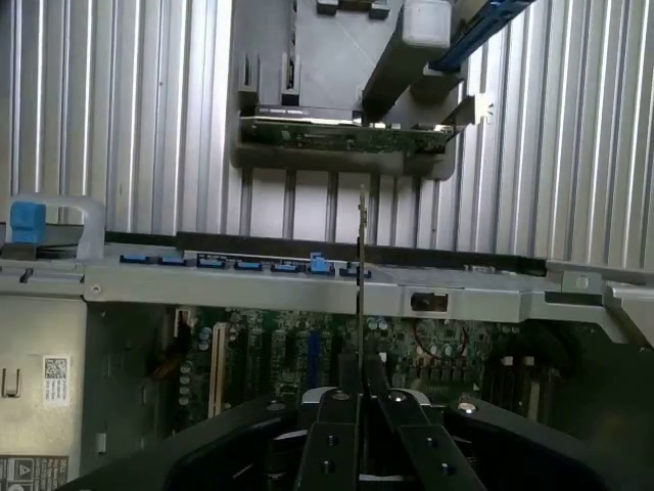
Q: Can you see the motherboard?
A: yes
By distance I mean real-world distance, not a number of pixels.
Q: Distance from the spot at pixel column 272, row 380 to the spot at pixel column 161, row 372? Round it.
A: approx. 4in
